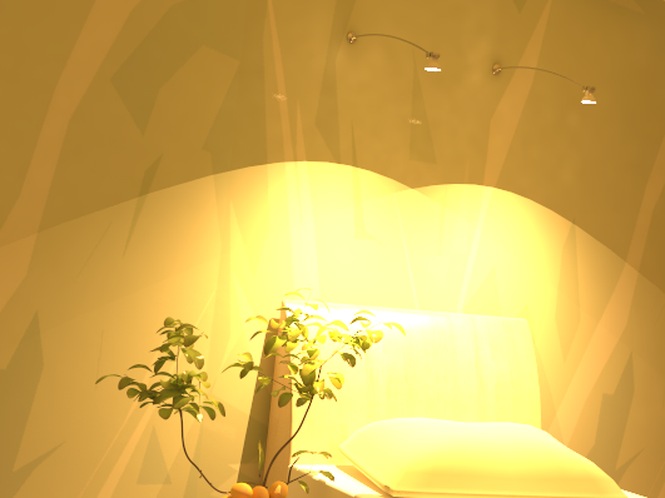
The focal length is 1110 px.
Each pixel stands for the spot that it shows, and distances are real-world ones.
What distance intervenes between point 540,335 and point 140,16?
75.4 inches

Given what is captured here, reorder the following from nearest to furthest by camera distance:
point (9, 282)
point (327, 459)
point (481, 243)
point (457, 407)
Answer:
point (9, 282)
point (327, 459)
point (457, 407)
point (481, 243)

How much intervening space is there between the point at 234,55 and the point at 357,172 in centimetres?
59

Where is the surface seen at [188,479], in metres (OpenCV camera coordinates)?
(-0.46, 0.74, 3.54)

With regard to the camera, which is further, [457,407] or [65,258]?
[457,407]

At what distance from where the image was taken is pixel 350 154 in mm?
3783

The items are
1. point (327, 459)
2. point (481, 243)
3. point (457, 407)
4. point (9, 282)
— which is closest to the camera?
point (9, 282)

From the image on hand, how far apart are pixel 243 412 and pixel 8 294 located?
86 centimetres

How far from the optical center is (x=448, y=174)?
3989 mm

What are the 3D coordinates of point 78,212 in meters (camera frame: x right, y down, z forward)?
(-0.76, -0.11, 3.32)

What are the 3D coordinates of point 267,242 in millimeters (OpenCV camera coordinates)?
(-214, -22, 3642)

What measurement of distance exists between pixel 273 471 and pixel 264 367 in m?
0.34

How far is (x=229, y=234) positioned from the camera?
3.57m

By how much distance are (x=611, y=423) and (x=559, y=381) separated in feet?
1.10

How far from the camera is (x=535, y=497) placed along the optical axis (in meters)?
3.25

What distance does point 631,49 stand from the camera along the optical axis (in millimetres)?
4399

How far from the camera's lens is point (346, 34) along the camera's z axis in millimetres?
3758

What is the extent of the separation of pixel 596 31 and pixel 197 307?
194cm

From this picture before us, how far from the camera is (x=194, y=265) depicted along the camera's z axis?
11.5 ft

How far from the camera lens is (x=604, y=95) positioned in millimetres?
4338

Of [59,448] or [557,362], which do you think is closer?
[59,448]

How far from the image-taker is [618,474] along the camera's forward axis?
4.46 m

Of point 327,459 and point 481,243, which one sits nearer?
point 327,459
